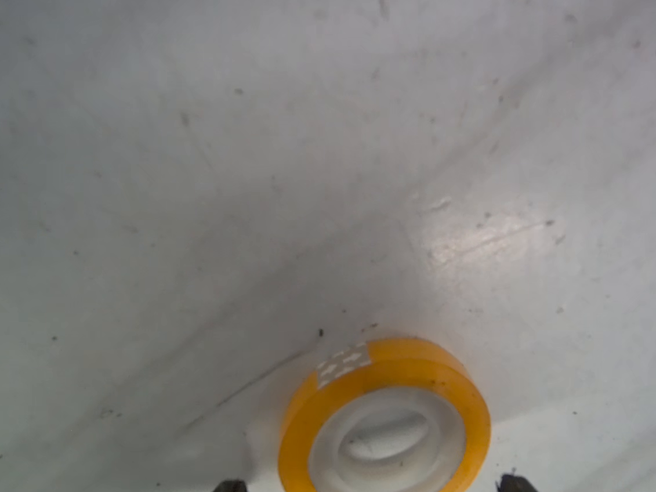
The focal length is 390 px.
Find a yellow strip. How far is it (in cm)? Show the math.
Position in the image: (407, 361)
Edges: (285, 489), (475, 389)
Span in pixels = sqrt((475 - 285)^2 + (489 - 389)^2) = 215 px
Physical span: about 5.2 cm
Distance from the camera = focal length * physical span / span in pixels = 390 * 5.2 / 215 = 9.4 cm
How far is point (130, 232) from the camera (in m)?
0.072
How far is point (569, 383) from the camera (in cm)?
10.8
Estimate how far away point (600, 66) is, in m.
0.075
